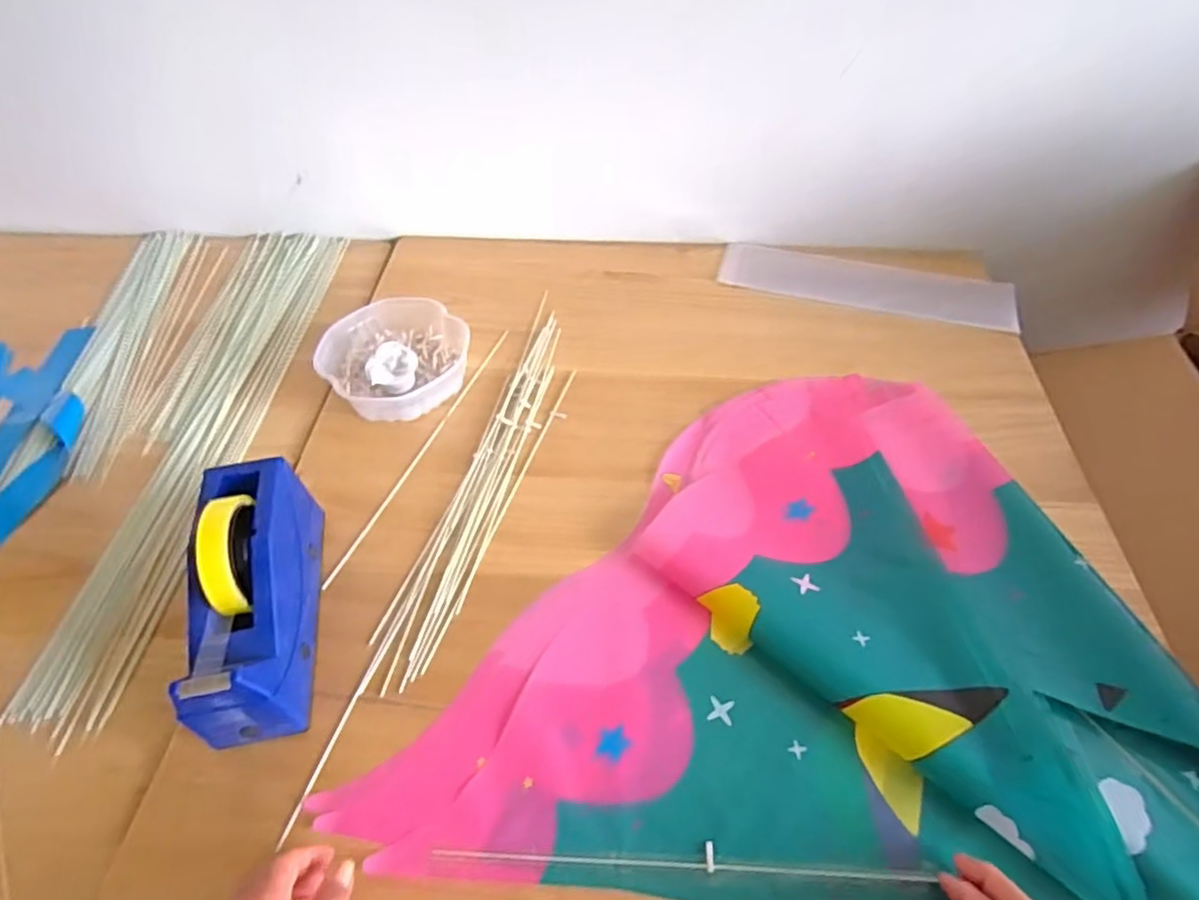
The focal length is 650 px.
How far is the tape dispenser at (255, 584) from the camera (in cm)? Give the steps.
Endpoints: (261, 458), (236, 747)
Actual size ≈ 22.4 cm
Size in the image = sqrt((261 - 236)^2 + (747 - 458)^2) = 290 px
Distance = focal length * actual size / size in the image = 650 * 22.4 / 290 = 50.2 cm
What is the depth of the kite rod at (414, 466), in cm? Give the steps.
Endpoints: (508, 332), (322, 590)
Actual size ≈ 32.7 cm
Size in the image = sqrt((508 - 322)^2 + (590 - 332)^2) = 318 px
Distance = focal length * actual size / size in the image = 650 * 32.7 / 318 = 66.8 cm
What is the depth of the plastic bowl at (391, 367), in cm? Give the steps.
Endpoints: (312, 359), (466, 359)
Actual size ≈ 17.1 cm
Size in the image = 466 - 312 = 154 px
Distance = focal length * actual size / size in the image = 650 * 17.1 / 154 = 72.2 cm
